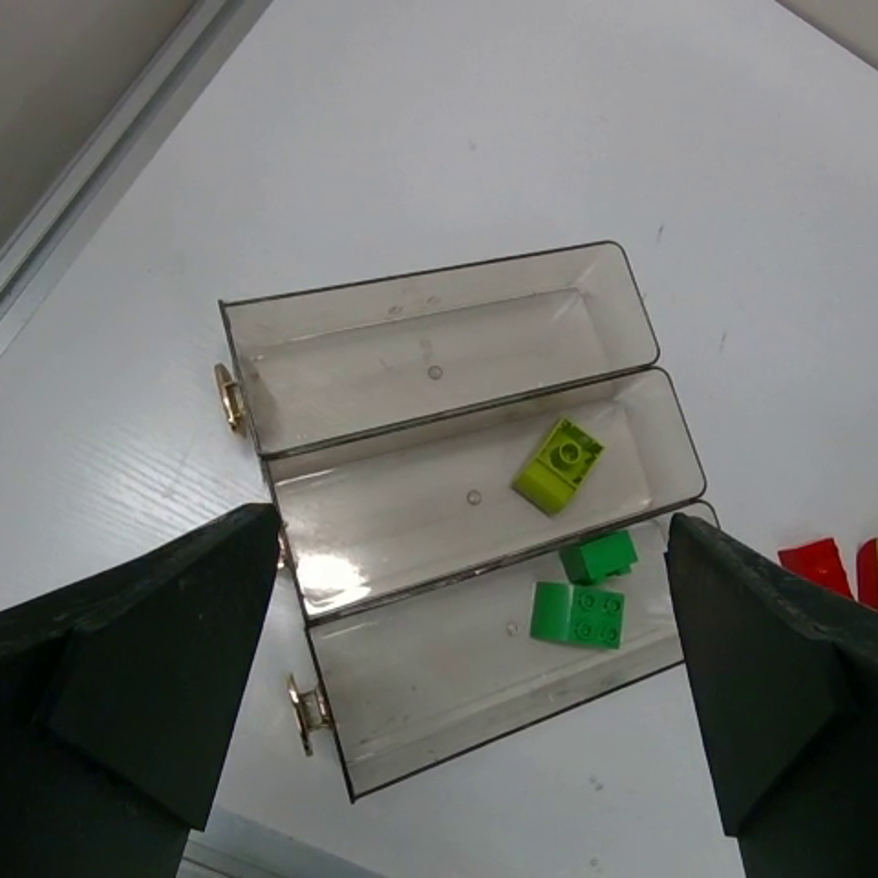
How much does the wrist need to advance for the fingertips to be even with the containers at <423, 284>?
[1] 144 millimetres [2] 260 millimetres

[2] 260 millimetres

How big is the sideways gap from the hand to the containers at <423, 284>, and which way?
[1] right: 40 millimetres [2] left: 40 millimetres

[2] left: 40 millimetres

